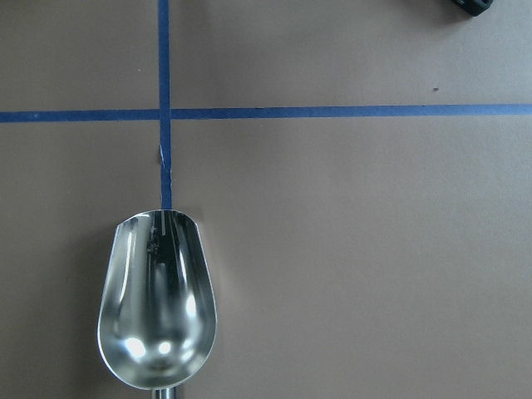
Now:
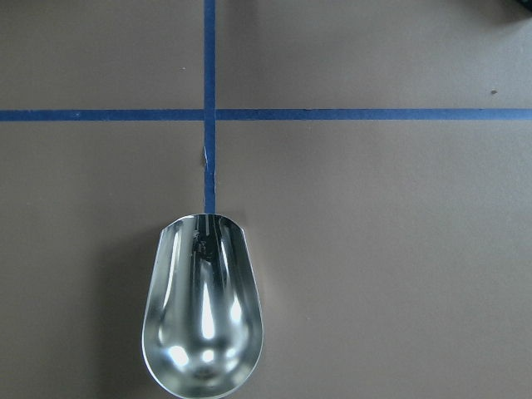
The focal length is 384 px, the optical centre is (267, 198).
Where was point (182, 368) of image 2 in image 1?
[138, 360]
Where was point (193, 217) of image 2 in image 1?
[148, 214]
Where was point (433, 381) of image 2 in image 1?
[386, 368]
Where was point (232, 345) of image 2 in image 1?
[188, 337]
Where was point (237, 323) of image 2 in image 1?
[192, 316]
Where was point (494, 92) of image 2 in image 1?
[436, 89]
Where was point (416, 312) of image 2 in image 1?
[367, 300]
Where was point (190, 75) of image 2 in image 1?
[145, 76]
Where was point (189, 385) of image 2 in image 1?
[146, 375]
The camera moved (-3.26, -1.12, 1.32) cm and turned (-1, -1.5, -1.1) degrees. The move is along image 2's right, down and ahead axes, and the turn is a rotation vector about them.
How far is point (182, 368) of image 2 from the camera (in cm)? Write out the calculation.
Same point in image 1: (138, 360)
Lens distortion: small
Without the rotation = (138, 360) rotated by (1, 1.5, 1.1) degrees = (147, 348)
Disparity in x = 147 - 182 = -35 px
Pixels from centre = 147 - 267 = -120 px
Depth = (focal length · move right - pixels from centre · move ahead) / disparity = (384 · (-3.26) - (-120) · 1.32) / (-35) = (-1251.84 - (-158.4)) / (-35) = -1093.44 / (-35) = 31.2 cm
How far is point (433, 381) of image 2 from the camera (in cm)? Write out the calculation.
Same point in image 1: (386, 368)
Lens distortion: small
Without the rotation = (386, 368) rotated by (1, 1.5, 1.1) degrees = (393, 364)
Disparity in x = 393 - 433 = -40 px
Pixels from centre = 393 - 267 = 126 px
Depth = (focal length · move right - pixels from centre · move ahead) / disparity = (384 · (-3.26) - 126 · 1.32) / (-40) = (-1251.84 - 166.32) / (-40) = -1418.16 / (-40) = 35.5 cm
